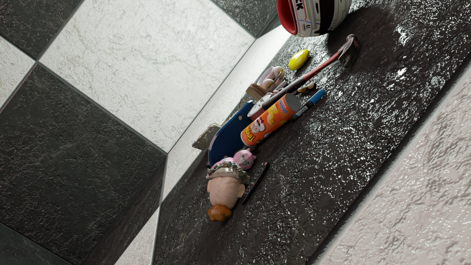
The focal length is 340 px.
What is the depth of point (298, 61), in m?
1.202
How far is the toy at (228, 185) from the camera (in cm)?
90.6
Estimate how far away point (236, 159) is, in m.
0.979
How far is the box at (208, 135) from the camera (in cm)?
158.0
